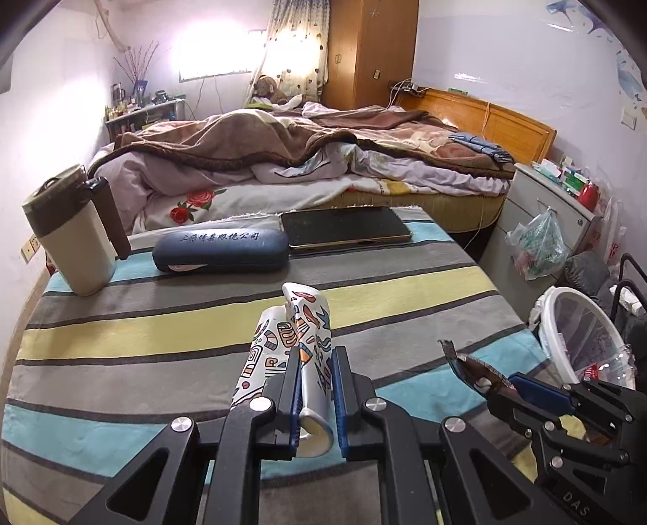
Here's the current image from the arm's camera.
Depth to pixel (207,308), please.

Approximately 8.2 in.

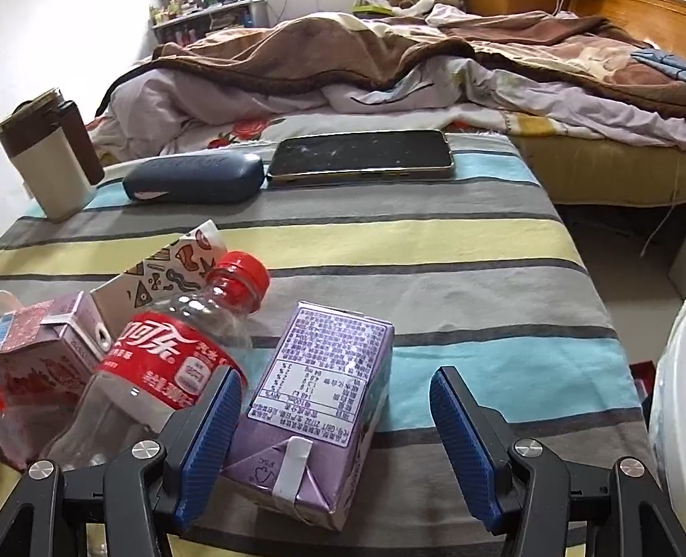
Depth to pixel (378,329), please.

Approximately 5.1 in.

